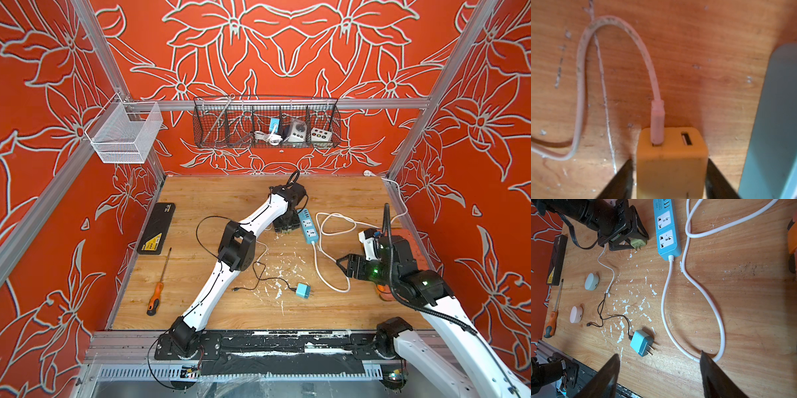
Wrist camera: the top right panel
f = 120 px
The depth of the yellow-green charger at <671, 177> is 69 millimetres.
